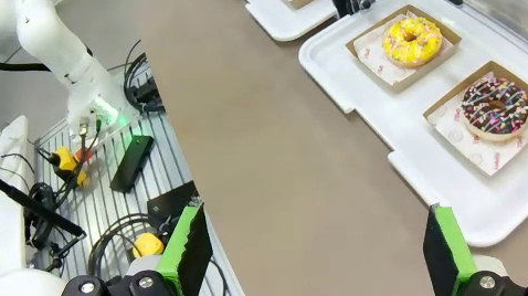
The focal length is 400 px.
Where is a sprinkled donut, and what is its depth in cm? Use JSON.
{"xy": [496, 107], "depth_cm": 48.5}
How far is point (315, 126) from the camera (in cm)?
61.3
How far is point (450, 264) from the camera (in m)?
0.103
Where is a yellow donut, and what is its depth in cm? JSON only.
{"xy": [412, 40], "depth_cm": 63.8}
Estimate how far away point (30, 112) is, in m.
2.635
